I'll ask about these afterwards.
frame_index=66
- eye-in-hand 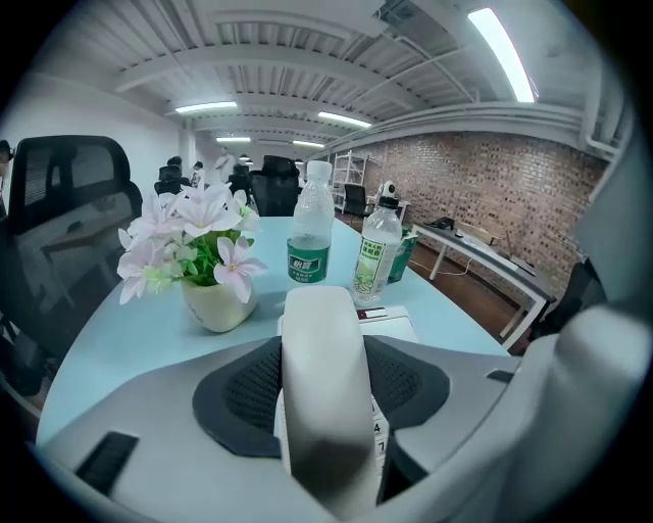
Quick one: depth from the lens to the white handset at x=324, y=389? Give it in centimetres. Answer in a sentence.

Along the camera's viewing axis, the white handset at x=324, y=389 is 7.1 centimeters out.

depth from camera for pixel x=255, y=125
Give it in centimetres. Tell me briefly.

In camera coordinates, pixel x=255, y=125 has a depth of 368.8 centimeters.

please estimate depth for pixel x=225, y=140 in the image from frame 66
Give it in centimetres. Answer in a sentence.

From the lens, pixel x=225, y=140 in the image from frame 66 is about 387.8 centimeters away.

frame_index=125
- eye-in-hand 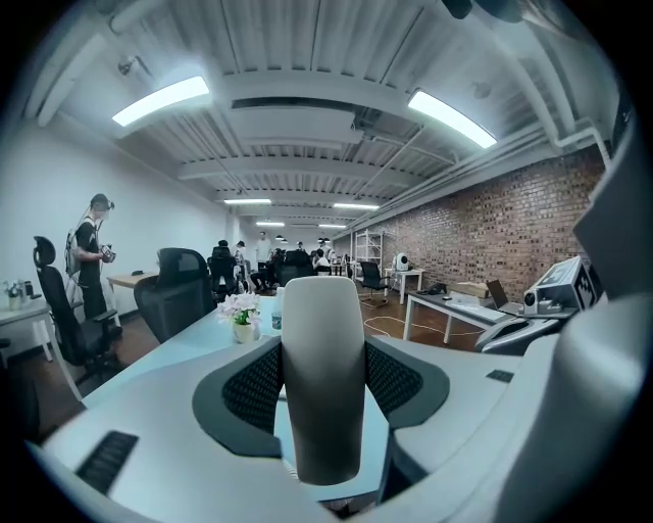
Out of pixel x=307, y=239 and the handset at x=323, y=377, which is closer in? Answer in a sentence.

Between pixel x=307, y=239 and the handset at x=323, y=377, the one closer to the camera is the handset at x=323, y=377.

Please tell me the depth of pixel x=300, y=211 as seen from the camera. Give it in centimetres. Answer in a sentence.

The estimated depth of pixel x=300, y=211 from the camera is 549.0 centimeters.

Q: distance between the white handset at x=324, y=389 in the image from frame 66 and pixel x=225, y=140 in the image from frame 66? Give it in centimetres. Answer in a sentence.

Going straight from the white handset at x=324, y=389 in the image from frame 66 to pixel x=225, y=140 in the image from frame 66 covers 656.6 centimeters.

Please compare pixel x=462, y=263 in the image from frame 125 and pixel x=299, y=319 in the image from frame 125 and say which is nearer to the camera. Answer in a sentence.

Between pixel x=462, y=263 in the image from frame 125 and pixel x=299, y=319 in the image from frame 125, the lens is nearest to pixel x=299, y=319 in the image from frame 125.

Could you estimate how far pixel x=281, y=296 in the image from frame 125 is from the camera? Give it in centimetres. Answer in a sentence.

Along the camera's viewing axis, pixel x=281, y=296 in the image from frame 125 is 58.7 centimeters out.

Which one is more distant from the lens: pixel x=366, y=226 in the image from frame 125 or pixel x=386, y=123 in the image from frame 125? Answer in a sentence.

Between pixel x=366, y=226 in the image from frame 125 and pixel x=386, y=123 in the image from frame 125, the object deeper in the scene is pixel x=366, y=226 in the image from frame 125.

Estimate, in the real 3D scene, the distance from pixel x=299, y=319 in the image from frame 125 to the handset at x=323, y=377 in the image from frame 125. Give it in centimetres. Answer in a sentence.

The actual distance between pixel x=299, y=319 in the image from frame 125 and the handset at x=323, y=377 in the image from frame 125 is close to 4.0 centimeters.

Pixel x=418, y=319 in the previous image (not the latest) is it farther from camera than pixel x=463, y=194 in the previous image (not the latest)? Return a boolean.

false

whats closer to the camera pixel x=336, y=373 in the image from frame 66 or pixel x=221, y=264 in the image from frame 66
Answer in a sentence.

Between pixel x=221, y=264 in the image from frame 66 and pixel x=336, y=373 in the image from frame 66, the nearer to the camera turns out to be pixel x=336, y=373 in the image from frame 66.

